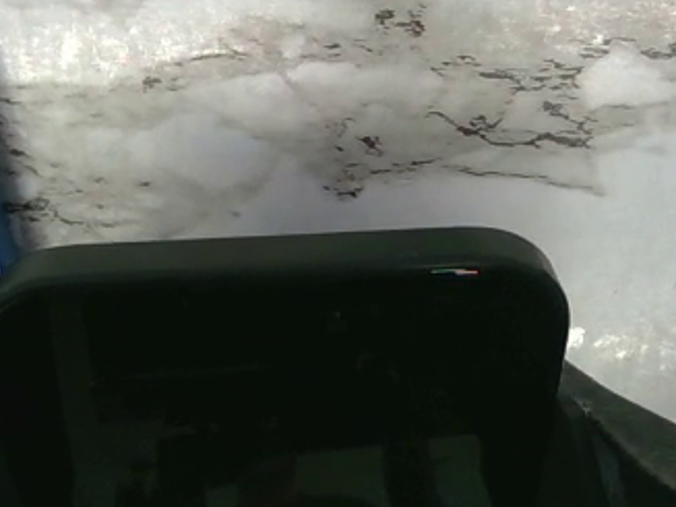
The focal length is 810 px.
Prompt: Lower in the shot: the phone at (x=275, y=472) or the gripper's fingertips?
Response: The phone at (x=275, y=472).

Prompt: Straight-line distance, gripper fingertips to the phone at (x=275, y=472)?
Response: Approximately 1.5in.

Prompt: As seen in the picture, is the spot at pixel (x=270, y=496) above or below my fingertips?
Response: Below.

